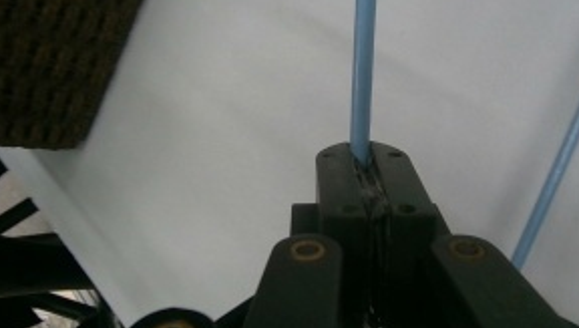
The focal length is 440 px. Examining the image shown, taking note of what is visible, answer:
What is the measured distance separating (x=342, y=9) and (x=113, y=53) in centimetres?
16.4

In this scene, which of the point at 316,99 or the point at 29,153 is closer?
the point at 316,99

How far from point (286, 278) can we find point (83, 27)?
257 millimetres

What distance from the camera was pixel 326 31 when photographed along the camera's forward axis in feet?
0.686

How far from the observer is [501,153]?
16.4 cm

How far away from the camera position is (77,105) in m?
0.296

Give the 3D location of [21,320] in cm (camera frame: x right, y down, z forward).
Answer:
(-78.1, 45.8, 134.1)

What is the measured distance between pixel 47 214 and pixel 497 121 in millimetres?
327

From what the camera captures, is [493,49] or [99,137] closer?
[493,49]

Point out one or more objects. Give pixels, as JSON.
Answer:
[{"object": "blue wire", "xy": [362, 35]}]

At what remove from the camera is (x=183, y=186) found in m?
0.264

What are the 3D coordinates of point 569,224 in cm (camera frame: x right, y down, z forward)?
(10.1, 2.2, 15.1)

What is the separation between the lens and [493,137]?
166 mm

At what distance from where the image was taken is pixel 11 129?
277 mm

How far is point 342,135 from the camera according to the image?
0.204 m

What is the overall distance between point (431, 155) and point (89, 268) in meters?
0.253

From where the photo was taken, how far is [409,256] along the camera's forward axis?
3.01 inches

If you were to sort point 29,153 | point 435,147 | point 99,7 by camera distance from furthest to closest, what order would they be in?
point 29,153 > point 99,7 > point 435,147
